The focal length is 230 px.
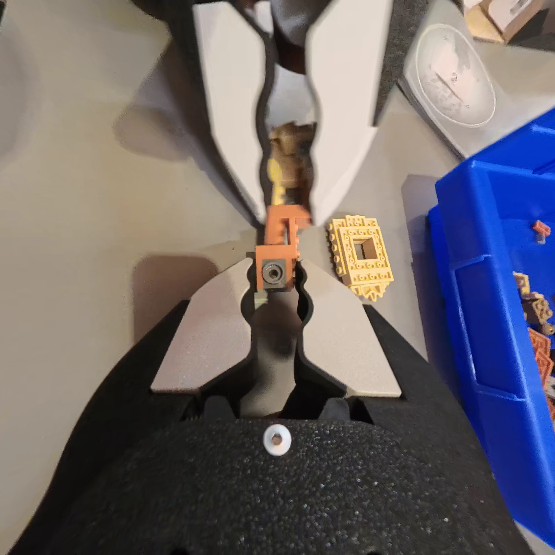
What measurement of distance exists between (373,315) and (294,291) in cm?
7.0

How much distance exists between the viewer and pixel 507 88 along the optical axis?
0.871ft

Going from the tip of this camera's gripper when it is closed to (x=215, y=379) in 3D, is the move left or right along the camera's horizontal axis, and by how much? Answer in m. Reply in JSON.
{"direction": "left", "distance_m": 0.017}

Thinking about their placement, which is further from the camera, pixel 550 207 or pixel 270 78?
pixel 550 207

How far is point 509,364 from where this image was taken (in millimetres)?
124

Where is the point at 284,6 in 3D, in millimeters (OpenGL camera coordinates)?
(3, 112, -96)

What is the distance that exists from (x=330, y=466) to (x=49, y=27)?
277mm

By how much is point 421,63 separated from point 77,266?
0.33 m

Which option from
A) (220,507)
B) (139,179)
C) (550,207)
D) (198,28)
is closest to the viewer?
(220,507)

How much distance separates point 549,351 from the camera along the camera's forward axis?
18.8 cm

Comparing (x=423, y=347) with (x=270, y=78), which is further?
(x=423, y=347)

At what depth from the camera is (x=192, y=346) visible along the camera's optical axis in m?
0.07

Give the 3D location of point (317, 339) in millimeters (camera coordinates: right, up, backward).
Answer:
(14, -21, -79)

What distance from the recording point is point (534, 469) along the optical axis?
0.11 meters

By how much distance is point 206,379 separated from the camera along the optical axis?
0.214 feet

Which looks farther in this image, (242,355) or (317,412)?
(317,412)

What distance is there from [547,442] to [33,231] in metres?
0.28

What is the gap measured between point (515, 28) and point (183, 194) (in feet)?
1.40

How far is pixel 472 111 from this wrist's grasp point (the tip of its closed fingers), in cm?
27.0

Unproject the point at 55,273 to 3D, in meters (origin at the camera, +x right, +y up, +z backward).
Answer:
(-0.118, 0.002, -0.124)

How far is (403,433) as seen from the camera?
55 millimetres

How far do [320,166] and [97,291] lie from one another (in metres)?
0.13

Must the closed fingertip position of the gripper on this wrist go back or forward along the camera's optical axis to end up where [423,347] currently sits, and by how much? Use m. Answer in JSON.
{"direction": "forward", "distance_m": 0.024}

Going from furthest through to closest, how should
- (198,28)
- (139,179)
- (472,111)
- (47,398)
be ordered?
(472,111), (139,179), (47,398), (198,28)

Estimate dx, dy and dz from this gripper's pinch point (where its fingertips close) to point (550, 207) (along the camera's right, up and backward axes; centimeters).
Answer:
(23.5, 5.2, -5.5)

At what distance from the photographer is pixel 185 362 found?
7.0cm

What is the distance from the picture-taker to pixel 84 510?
1.58 inches
